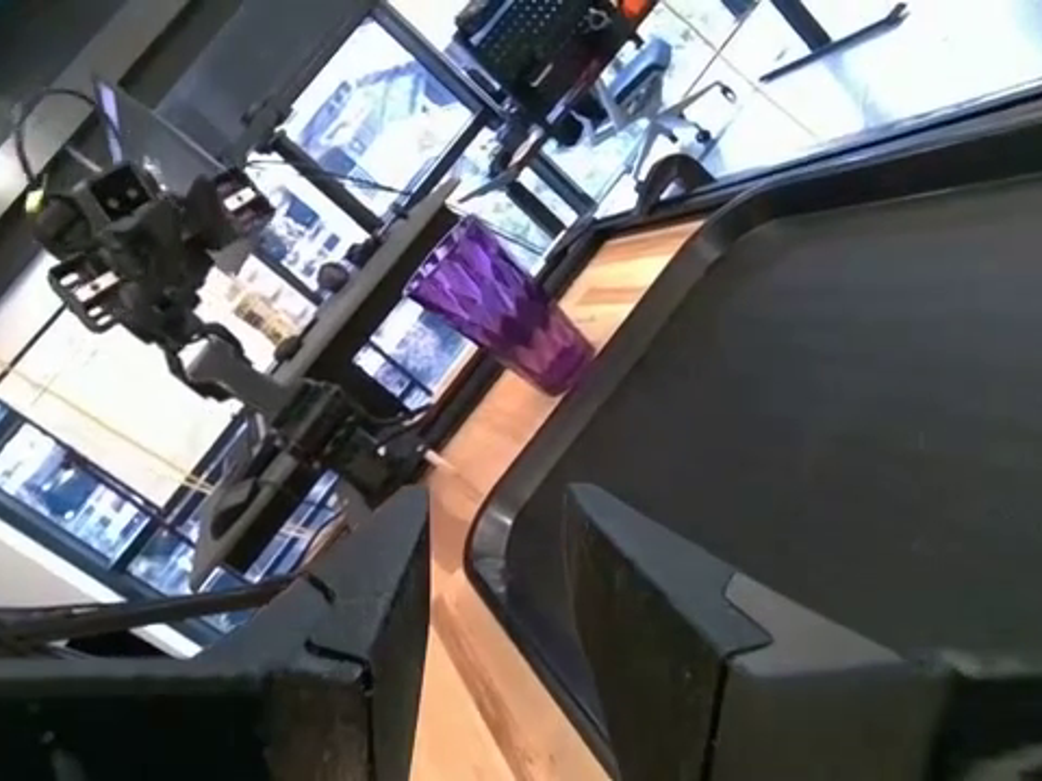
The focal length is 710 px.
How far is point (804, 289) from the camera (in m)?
0.426
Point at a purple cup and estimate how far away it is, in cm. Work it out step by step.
Pixel: (472, 285)
Edge pixels: (481, 346), (531, 281)
Size in pixels = sqrt((531 - 481)^2 + (346 - 281)^2) = 82 px
Physical size ≈ 6.9 cm
Distance = focal length * physical size / size in pixels = 710 * 6.9 / 82 = 59.7 cm
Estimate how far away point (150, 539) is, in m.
3.552
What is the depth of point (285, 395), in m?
0.781
